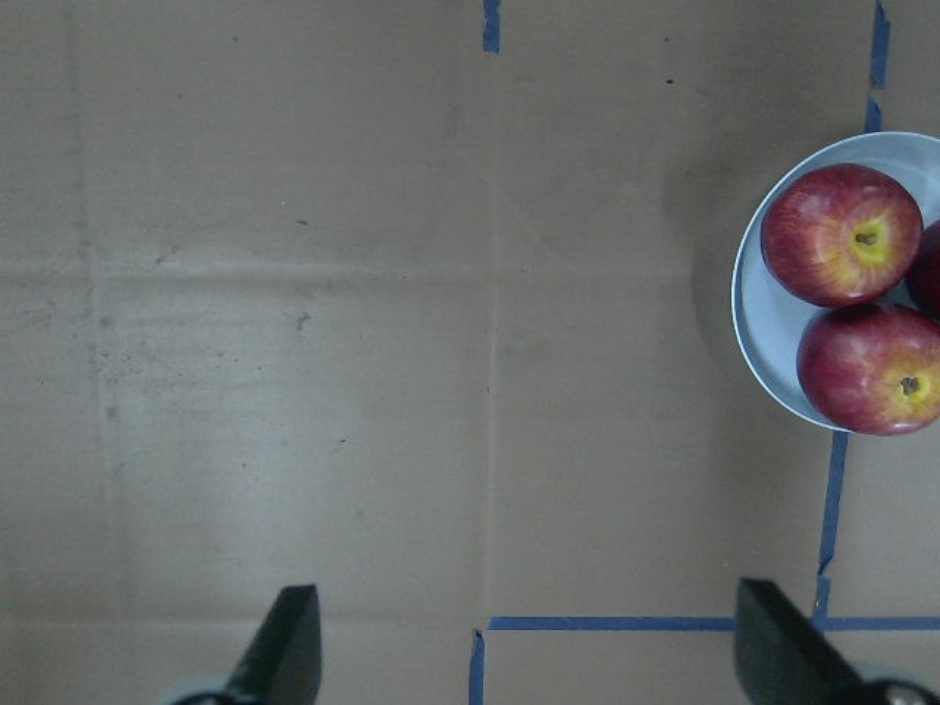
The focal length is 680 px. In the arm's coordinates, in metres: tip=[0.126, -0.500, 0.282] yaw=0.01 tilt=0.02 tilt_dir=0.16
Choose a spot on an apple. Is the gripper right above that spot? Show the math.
Apple: pixel (840, 234)
Going straight down, the gripper lands at: (485, 400)
Error right in the picture ≈ 0.187 m
Error up in the picture ≈ 0.096 m
Picture right, in the arm's axes = (cos(yaw), sin(yaw)) = (cos(0.01), sin(0.01)) = (1.000, 0.010)
Picture up, in the arm's axes = (-sin(yaw), cos(yaw)) = (-0.010, 1.000)
Move = error right · picture right + error up · picture up = 0.187 · (1.000, 0.010) + 0.096 · (-0.010, 1.000) = (0.186, 0.098) m
Goal = tip + move = (0.126, -0.500) + (0.186, 0.098) = (0.312, -0.402) m
Distance to move = √(0.186² + 0.098²) = 0.210 m
Lined up (within 0.02 m)? 0.210 ≥ 0.02, so no
